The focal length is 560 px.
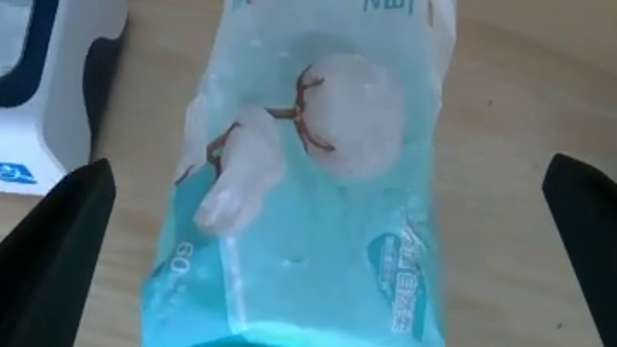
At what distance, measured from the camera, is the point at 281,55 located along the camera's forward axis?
206 mm

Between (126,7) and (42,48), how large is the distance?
7.8cm

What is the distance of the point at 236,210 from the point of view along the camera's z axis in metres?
0.184

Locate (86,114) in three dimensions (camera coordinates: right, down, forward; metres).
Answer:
(-0.099, -0.026, 0.249)

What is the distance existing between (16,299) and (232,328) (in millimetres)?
105

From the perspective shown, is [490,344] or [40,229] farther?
[490,344]

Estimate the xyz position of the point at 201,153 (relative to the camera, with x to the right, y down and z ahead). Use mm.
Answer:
(-40, -7, 213)

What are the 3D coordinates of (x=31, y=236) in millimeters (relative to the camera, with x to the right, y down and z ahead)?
(-46, 11, 92)

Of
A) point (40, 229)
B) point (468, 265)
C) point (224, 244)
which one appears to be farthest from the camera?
point (468, 265)

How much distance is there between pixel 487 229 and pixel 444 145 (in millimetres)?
45

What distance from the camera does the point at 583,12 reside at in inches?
11.82

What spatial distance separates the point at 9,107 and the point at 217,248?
10.2 centimetres

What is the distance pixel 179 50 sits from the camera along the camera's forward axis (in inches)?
11.62

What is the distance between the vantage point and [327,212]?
185 mm

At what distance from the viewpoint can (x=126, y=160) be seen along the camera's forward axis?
10.81 inches

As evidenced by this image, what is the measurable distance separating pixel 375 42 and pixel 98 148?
0.494ft

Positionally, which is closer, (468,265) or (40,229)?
(40,229)

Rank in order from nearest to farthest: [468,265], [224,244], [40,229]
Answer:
1. [40,229]
2. [224,244]
3. [468,265]

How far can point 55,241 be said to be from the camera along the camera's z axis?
3.68 inches

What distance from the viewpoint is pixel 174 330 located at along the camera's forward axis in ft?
0.605

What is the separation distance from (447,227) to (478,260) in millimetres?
20

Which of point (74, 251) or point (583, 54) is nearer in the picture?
point (74, 251)

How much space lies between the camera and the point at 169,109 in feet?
0.930
